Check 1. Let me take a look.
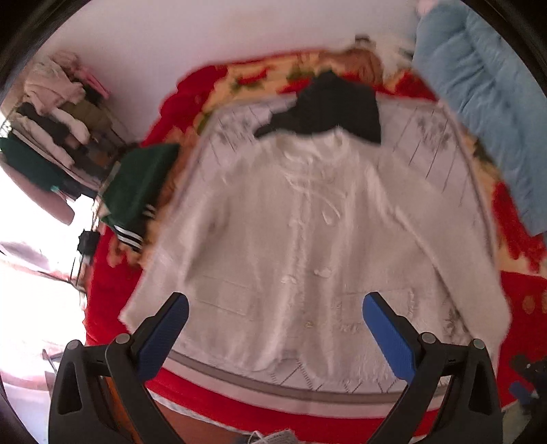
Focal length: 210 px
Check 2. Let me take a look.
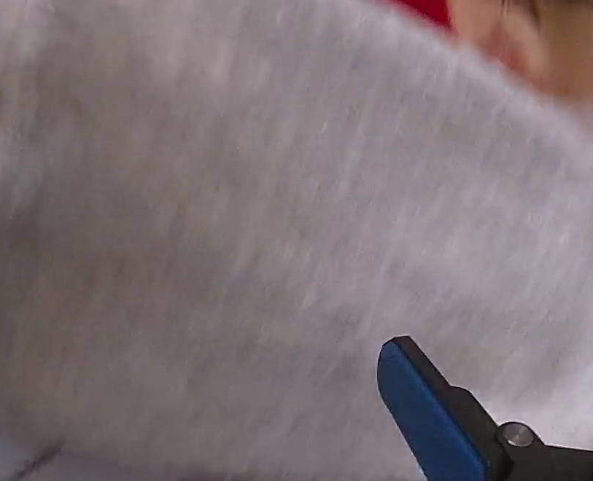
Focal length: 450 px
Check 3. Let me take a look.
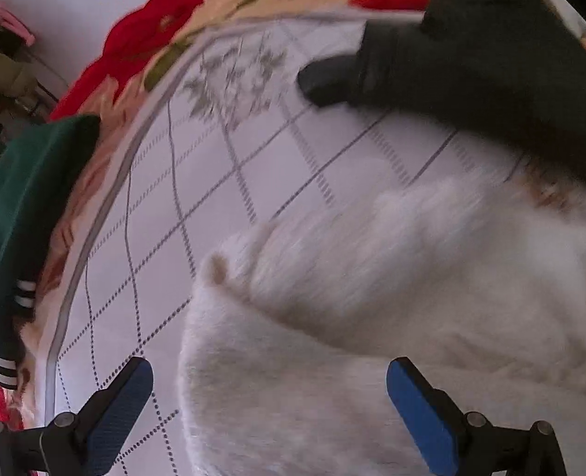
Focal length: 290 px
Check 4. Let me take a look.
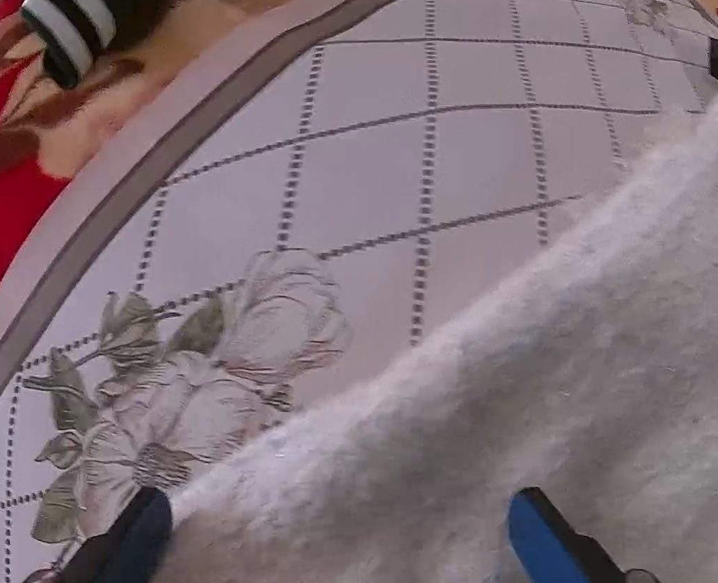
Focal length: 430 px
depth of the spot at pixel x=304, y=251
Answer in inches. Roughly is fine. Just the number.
6
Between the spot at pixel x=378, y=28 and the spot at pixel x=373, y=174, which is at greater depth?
spot at pixel x=378, y=28
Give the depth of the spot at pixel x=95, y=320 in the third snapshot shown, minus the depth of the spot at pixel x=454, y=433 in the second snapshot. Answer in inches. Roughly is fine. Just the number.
5
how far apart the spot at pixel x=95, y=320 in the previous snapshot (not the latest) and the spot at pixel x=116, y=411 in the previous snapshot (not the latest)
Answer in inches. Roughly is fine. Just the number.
8
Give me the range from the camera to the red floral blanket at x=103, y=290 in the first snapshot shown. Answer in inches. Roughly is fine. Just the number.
20
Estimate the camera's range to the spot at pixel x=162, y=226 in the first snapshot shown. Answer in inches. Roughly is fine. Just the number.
21
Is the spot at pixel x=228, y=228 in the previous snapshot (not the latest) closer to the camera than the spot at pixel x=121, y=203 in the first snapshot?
yes
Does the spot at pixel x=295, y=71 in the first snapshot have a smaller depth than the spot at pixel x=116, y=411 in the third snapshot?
no
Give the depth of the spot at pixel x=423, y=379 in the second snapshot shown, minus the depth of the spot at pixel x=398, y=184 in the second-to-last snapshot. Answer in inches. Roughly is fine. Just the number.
-4
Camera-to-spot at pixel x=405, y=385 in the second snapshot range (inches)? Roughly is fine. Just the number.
4
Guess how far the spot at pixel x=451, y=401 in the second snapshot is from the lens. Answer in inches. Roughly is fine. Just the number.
4
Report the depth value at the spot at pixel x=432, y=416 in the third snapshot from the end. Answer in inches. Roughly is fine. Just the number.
4
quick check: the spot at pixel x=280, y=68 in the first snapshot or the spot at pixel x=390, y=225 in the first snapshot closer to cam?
spot at pixel x=390, y=225 in the first snapshot
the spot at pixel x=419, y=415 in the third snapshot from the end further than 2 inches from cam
yes
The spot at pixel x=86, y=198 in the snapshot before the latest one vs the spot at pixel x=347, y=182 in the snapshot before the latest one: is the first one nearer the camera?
no
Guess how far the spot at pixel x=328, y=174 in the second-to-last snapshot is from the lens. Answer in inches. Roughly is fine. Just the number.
8
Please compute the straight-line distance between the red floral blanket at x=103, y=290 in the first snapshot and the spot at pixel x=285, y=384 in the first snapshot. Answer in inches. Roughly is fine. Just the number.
24
